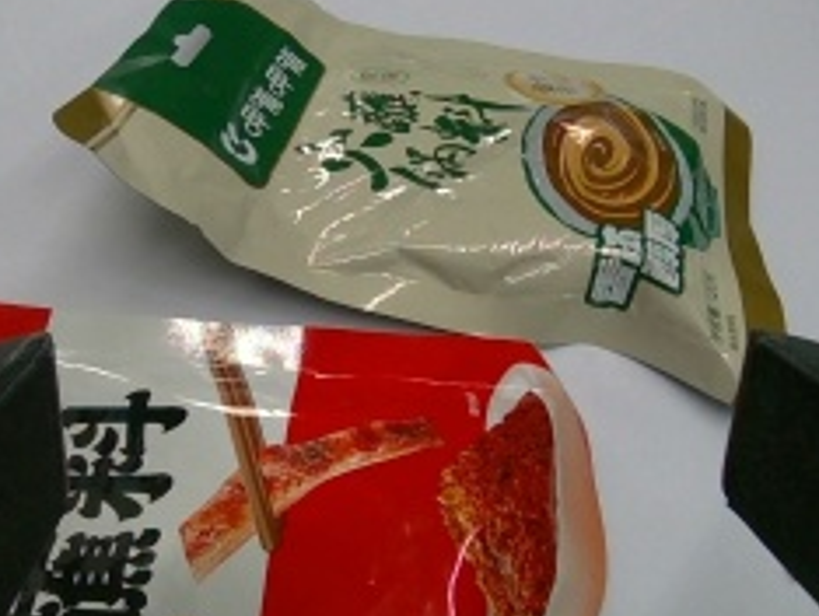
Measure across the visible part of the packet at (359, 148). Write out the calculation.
Physical size ≈ 17.6 cm
Endpoints: (95, 80), (759, 253)
Size in the image = √((759 - 95)² + (253 - 80)²) = 686 px
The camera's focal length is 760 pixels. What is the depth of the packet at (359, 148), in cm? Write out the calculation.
Depth = focal length · physical size / size in the image = 760 · 17.6 / 686 = 19.5 cm
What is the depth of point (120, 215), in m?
0.20
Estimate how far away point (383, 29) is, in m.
0.26
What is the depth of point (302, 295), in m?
0.19
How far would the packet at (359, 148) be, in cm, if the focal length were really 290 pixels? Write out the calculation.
Depth = focal length · physical size / size in the image = 290 · 17.6 / 686 = 7.4 cm
